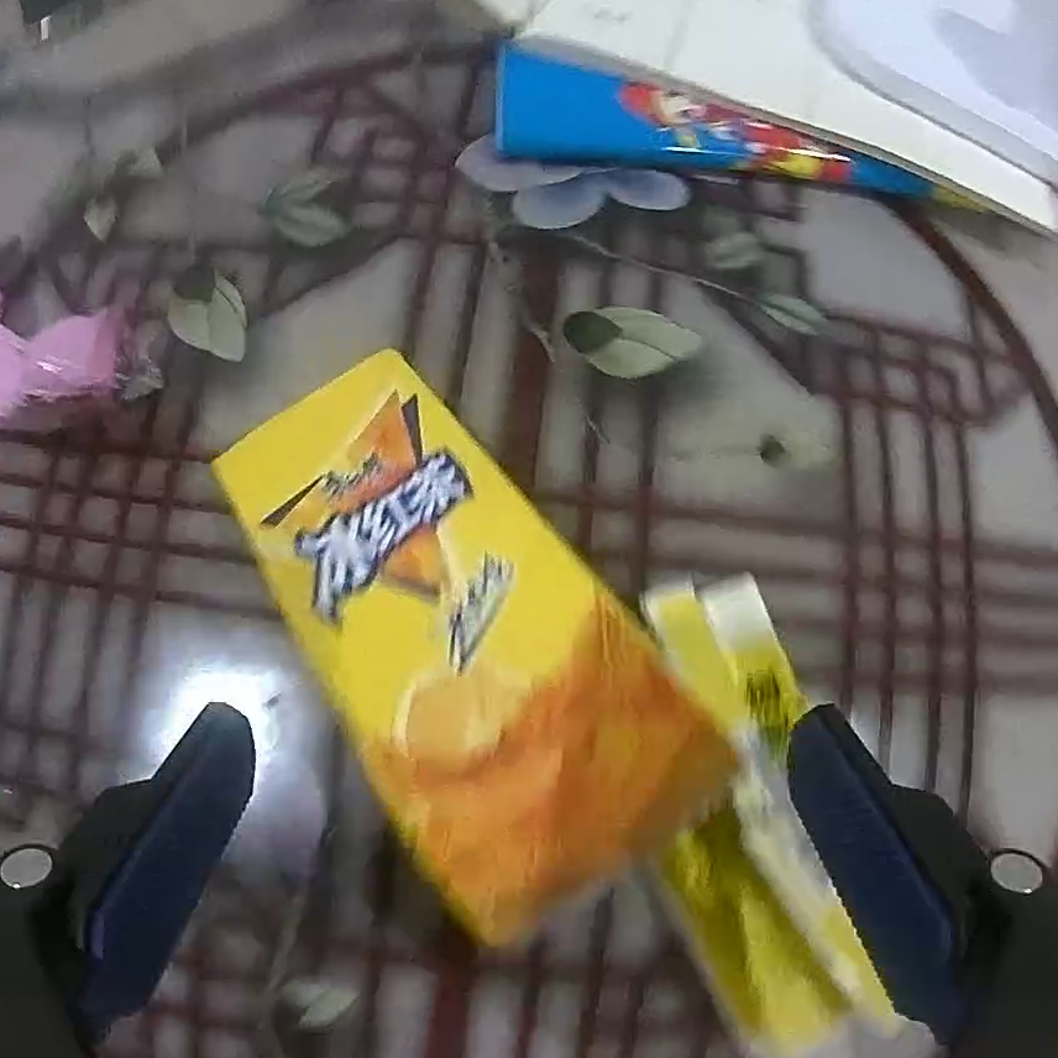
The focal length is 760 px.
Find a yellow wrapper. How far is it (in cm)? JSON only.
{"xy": [528, 743], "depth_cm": 13.2}
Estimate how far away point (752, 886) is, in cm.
14.9
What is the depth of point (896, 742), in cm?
19.7
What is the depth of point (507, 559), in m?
0.152
